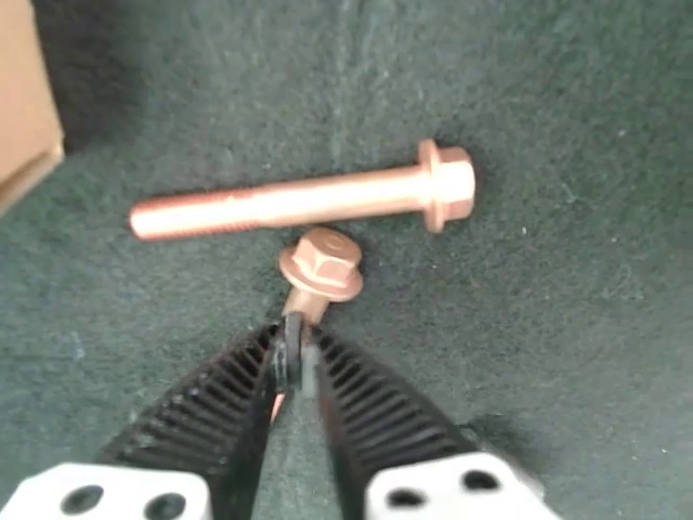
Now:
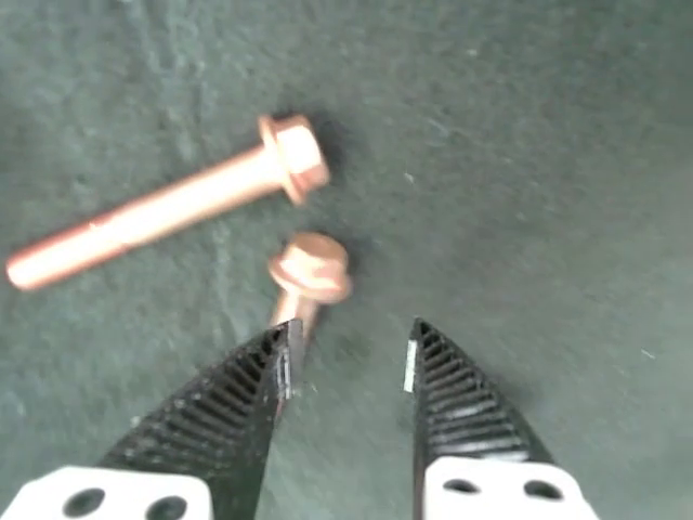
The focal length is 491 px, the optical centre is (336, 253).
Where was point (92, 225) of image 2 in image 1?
[230, 196]
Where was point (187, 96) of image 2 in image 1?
[359, 99]
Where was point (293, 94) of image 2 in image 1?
[454, 125]
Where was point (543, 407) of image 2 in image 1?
[554, 473]
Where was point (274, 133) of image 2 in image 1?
[435, 158]
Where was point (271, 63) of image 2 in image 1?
[447, 91]
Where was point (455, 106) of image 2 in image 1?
[589, 178]
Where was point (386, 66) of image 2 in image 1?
[544, 124]
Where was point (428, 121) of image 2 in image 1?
[561, 184]
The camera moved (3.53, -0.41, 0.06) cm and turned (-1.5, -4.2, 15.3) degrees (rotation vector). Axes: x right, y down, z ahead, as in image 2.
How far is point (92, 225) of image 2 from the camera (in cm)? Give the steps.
In image 1: (230, 196)
Lens distortion: small
With the camera's turn undone = (230, 196) rotated by (1.5, 4.2, -15.3) degrees = (254, 209)
Disparity in x = 254 - 92 = 162 px
Pixels from centre = 254 - 336 = -82 px
Depth = (focal length * move right - pixels from centre * move ahead) / disparity = (491 * 3.53 - (-82) * 0.06) / 162 = (1733.23 - (-4.92)) / 162 = 1738.15 / 162 = 10.7 cm
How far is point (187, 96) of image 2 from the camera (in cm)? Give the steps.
In image 1: (359, 99)
Lens distortion: small
With the camera's turn undone = (359, 99) rotated by (1.5, 4.2, -15.3) degrees = (351, 79)
Disparity in x = 351 - 187 = 164 px
Pixels from centre = 351 - 336 = 15 px
Depth = (focal length * move right - pixels from centre * move ahead) / disparity = (491 * 3.53 - 15 * 0.06) / 164 = (1733.23 - 0.9) / 164 = 1732.33 / 164 = 10.6 cm
